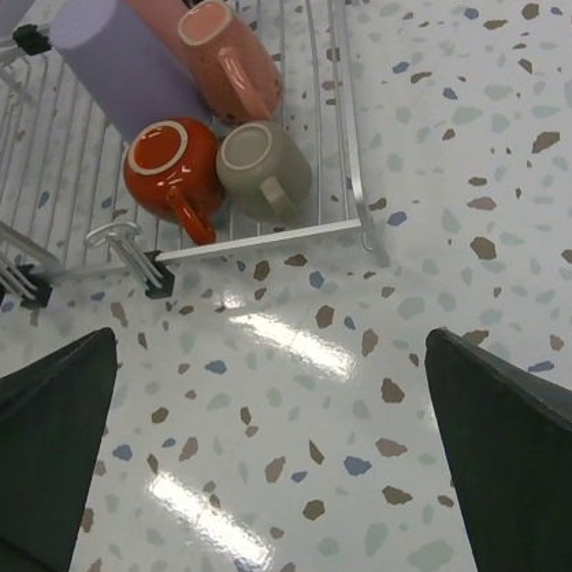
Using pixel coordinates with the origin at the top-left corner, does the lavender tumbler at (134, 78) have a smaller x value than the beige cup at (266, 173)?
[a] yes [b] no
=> [a]
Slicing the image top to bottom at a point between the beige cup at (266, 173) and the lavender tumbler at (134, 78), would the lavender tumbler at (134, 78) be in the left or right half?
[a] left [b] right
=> [a]
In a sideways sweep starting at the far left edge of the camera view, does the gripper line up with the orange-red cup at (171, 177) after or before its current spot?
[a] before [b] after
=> [a]
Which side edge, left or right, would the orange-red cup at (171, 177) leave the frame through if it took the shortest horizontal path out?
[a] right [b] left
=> [b]
